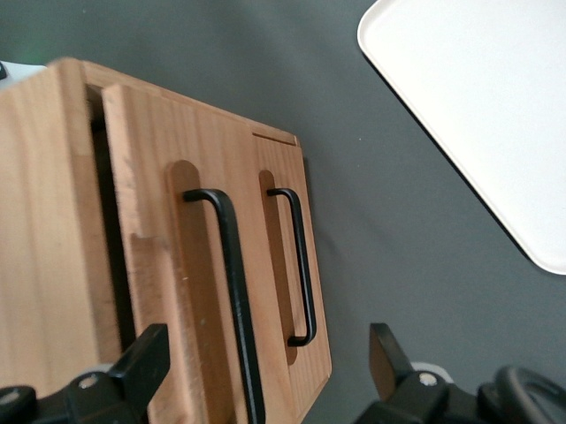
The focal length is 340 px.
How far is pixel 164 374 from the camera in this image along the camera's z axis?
0.138m

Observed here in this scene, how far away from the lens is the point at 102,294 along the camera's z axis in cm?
18.9

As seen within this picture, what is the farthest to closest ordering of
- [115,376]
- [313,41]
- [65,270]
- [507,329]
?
[313,41] > [507,329] > [65,270] > [115,376]

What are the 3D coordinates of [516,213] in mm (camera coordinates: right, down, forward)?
(256, 1, 377)

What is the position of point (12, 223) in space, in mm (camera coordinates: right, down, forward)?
(-171, 7, 210)

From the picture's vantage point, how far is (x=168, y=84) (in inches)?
22.60

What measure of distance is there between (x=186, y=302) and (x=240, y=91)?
39.3 centimetres

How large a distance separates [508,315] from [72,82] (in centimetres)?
46.5

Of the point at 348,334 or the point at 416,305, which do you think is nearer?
the point at 416,305

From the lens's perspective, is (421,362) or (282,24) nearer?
(421,362)

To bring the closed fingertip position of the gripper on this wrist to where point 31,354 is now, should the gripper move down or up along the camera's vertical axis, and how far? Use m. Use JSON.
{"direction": "down", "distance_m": 0.036}

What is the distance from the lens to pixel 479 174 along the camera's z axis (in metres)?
0.389

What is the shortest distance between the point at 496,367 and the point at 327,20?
484 millimetres

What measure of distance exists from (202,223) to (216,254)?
0.024m

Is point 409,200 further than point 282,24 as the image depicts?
No

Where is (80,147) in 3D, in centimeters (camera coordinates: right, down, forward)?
(-11.7, -3.7, 19.1)

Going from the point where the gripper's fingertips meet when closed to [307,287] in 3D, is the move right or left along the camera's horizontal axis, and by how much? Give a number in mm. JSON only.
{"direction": "right", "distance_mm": 31}

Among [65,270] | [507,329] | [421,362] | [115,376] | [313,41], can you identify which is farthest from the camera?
[313,41]

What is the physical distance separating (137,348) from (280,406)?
22.1 cm

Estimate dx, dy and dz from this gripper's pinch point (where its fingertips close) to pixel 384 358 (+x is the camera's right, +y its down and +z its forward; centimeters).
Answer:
(4.1, -0.6, -4.6)

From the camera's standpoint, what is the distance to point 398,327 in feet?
1.443

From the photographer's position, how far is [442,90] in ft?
1.311

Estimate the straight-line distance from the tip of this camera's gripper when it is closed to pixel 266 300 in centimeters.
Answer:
15.3

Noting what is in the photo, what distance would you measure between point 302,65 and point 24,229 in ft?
1.271

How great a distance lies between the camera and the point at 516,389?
0.088 m

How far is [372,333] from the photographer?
127 millimetres

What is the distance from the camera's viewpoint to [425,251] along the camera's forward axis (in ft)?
1.380
